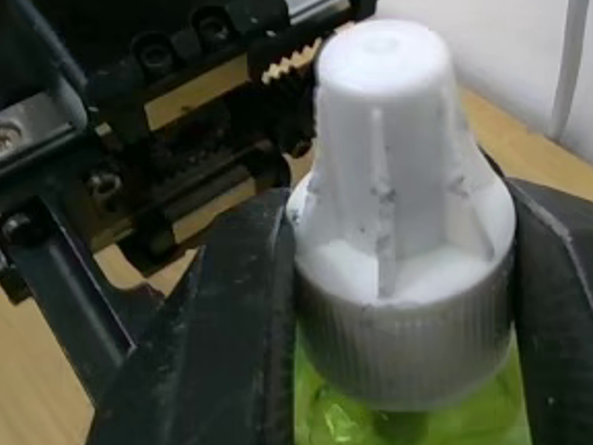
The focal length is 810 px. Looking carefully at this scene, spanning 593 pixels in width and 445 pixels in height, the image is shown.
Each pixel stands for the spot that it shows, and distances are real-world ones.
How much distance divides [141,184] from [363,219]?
6.7 cm

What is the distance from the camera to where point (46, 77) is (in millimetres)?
130

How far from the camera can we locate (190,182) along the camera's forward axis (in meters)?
0.148

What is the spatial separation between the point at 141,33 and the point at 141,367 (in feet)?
0.230

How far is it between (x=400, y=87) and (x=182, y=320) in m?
0.029

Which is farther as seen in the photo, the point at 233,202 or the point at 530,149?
the point at 530,149

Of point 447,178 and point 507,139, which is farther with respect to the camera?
point 507,139

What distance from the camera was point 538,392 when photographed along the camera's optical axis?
3.25 inches

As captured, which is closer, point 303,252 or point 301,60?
point 303,252

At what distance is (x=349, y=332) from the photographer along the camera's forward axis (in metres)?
0.087

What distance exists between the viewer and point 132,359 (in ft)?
0.234

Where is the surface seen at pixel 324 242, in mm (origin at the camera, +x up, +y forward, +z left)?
(-2, 88, -3)

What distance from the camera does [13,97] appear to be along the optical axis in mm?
140

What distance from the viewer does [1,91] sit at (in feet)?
0.466

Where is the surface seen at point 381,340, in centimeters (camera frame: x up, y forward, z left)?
(-1.2, 8.6, -0.9)

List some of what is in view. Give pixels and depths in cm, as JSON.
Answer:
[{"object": "white cap", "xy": [390, 178], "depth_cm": 7.9}]

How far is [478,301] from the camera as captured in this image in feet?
0.279
